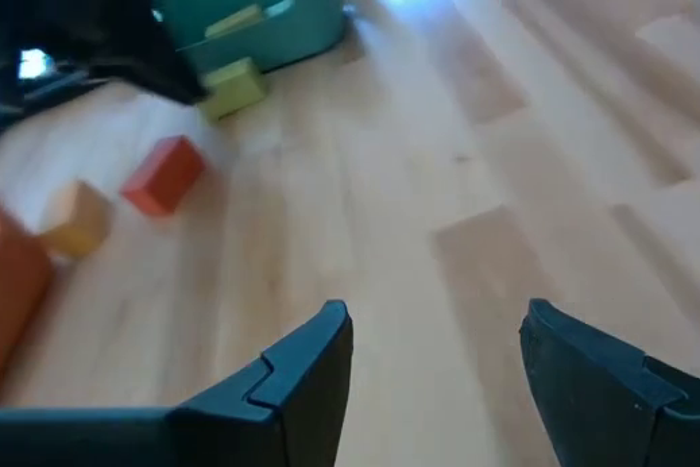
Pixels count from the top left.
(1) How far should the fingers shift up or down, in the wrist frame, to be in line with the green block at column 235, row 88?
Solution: up: 0.056 m
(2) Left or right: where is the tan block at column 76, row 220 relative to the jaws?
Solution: left
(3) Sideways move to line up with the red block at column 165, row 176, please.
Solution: left: 0.190 m
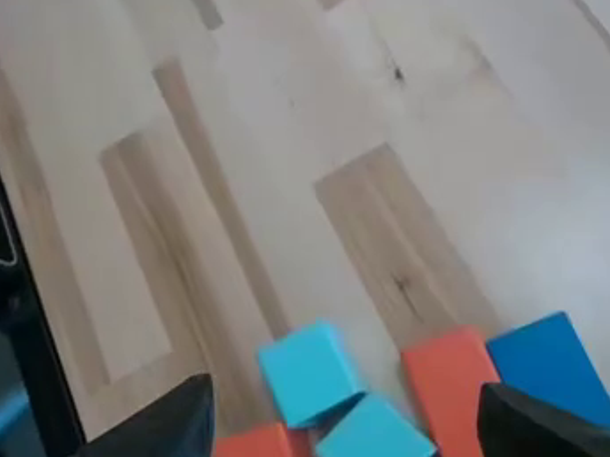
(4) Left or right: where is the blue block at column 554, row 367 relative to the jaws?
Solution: right
